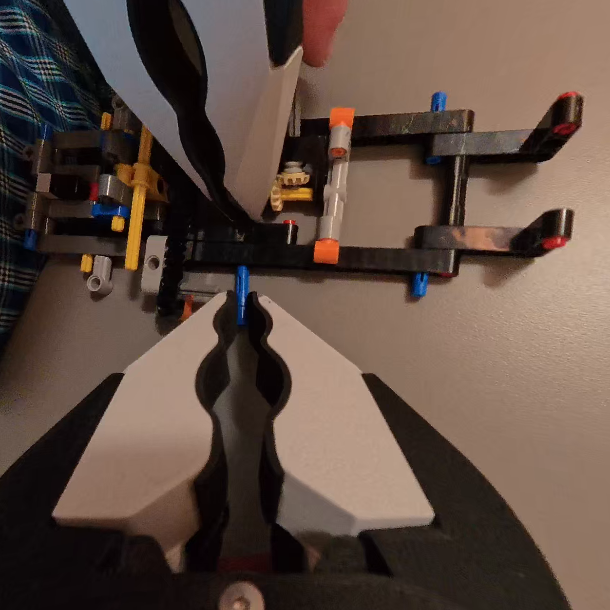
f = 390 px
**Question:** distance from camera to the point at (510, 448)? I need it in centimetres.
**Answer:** approximately 13.5 centimetres

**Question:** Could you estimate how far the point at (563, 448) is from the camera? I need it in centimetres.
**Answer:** approximately 13.3 centimetres

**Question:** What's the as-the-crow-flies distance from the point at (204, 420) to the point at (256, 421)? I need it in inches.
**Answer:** approximately 2.9 inches

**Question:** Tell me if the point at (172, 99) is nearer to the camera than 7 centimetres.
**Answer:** no

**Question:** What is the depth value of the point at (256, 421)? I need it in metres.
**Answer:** approximately 0.147 metres

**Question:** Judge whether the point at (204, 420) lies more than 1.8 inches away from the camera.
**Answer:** yes

